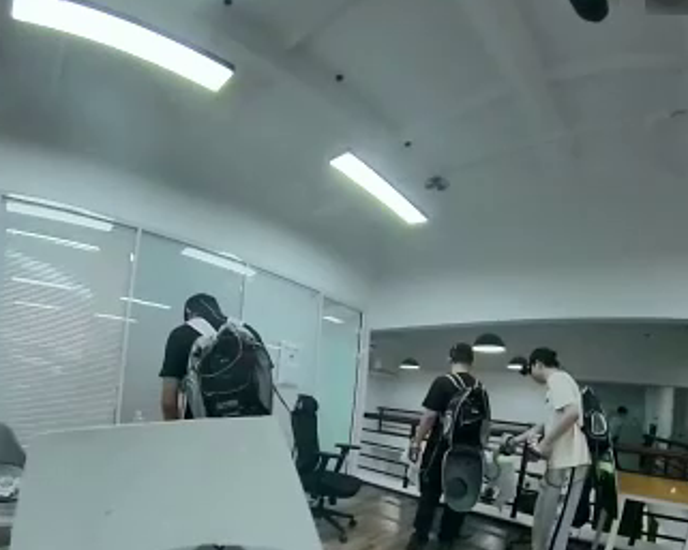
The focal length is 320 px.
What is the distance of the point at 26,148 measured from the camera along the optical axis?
1.631 meters

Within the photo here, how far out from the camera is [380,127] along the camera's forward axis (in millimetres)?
2985

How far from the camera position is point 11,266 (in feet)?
4.544

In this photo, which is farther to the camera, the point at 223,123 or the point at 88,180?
the point at 223,123

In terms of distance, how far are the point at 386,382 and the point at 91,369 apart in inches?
148.94

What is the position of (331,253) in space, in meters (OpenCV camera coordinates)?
(-0.142, -0.246, 3.949)

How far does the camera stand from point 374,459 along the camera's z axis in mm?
3774

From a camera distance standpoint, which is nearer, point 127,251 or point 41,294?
point 41,294

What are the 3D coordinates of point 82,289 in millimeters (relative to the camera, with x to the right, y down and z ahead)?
(-1697, -14, 1733)

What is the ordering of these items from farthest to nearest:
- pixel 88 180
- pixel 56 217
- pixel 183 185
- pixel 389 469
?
pixel 389 469, pixel 183 185, pixel 88 180, pixel 56 217

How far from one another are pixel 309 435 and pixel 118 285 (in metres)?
1.910

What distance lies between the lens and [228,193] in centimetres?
296.0

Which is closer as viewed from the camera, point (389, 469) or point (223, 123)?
point (223, 123)

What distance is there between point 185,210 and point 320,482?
2448mm

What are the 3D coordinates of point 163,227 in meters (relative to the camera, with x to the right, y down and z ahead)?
(-1.351, -0.446, 2.359)

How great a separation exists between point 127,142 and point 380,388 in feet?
13.469

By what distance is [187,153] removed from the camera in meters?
2.651

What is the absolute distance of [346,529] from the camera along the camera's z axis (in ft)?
6.994

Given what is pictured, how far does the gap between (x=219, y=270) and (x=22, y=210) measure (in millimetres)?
1606

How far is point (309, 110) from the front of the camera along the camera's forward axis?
2725 millimetres

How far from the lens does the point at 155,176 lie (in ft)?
7.880

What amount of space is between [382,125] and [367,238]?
1532mm

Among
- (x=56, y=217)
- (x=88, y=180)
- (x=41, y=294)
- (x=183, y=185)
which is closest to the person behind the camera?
(x=41, y=294)
